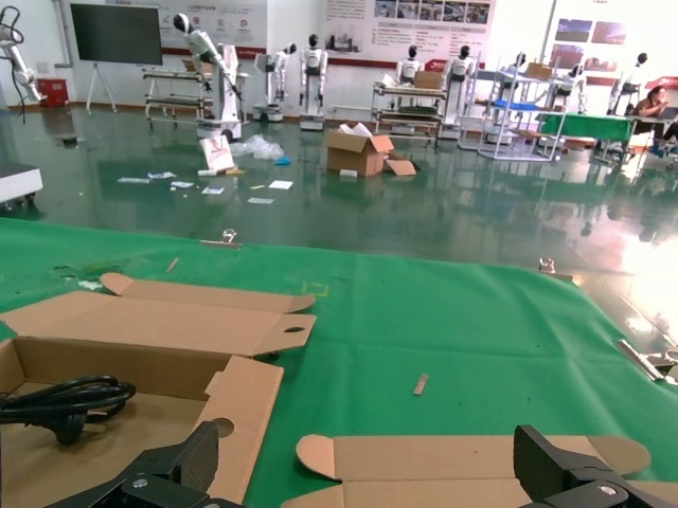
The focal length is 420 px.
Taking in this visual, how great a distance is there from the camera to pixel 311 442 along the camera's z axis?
1.190 ft

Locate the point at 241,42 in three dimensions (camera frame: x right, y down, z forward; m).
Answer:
(-1.327, -2.838, 5.459)

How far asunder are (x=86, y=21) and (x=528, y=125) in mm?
5711

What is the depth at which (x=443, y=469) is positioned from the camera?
0.35 m

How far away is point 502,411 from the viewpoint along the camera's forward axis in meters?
0.42

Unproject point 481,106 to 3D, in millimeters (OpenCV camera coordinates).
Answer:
(1827, -1963, 5383)

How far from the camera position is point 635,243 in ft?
9.61

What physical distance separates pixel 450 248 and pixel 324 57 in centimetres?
371.5

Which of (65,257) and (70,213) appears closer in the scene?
(65,257)

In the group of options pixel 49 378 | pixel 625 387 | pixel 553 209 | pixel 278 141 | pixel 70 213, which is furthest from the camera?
pixel 278 141

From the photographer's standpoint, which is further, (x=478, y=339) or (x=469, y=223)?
(x=469, y=223)

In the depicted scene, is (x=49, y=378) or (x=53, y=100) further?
(x=53, y=100)

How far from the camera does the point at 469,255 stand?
8.662 ft

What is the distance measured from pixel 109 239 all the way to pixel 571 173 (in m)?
4.97

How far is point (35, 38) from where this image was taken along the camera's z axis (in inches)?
203.34

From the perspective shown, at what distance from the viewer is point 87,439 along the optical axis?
355 millimetres

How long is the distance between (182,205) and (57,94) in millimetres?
4030

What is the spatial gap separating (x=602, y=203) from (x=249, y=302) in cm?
405.6

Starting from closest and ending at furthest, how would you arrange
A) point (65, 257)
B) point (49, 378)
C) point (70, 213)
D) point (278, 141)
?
point (49, 378)
point (65, 257)
point (70, 213)
point (278, 141)

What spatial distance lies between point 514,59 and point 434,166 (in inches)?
78.48

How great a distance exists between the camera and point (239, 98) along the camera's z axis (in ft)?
16.23

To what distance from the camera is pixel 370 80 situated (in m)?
5.59

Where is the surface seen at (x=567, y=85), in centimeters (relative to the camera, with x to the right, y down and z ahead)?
(247.7, -188.3, 450.3)
